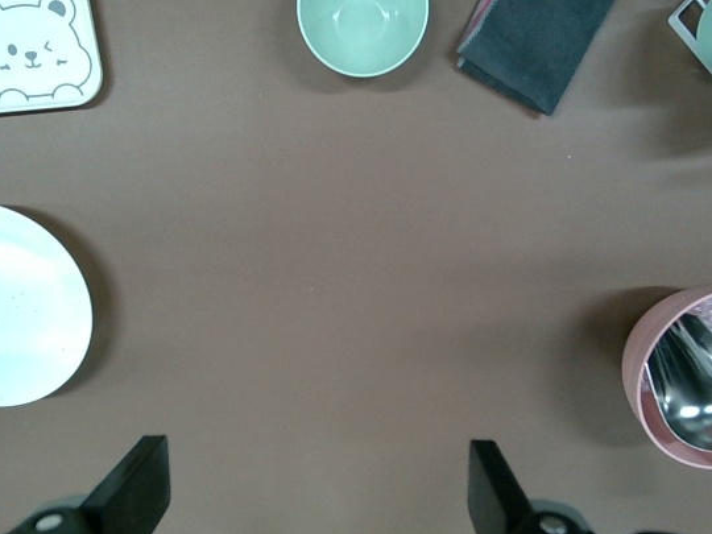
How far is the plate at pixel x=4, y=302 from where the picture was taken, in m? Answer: The camera is 0.560 metres from the plate at pixel x=4, y=302.
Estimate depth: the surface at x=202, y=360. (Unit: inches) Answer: I'd say 23.1 inches.
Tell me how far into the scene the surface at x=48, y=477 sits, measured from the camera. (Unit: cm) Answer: 61.4 centimetres.
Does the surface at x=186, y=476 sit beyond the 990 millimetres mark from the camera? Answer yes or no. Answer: no
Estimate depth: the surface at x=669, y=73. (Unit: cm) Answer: The camera is 53.0 centimetres from the surface at x=669, y=73.
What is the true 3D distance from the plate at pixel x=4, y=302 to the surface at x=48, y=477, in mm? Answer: Approximately 224 millimetres.
